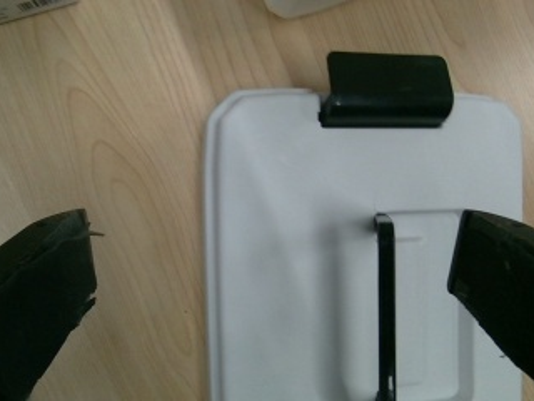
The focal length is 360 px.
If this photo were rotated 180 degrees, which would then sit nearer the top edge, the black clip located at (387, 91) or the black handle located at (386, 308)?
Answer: The black handle
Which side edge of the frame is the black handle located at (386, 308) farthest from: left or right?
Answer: Left
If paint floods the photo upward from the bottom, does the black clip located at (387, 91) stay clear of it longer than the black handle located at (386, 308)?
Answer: Yes
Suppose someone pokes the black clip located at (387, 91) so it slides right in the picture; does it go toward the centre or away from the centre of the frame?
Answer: Away from the centre
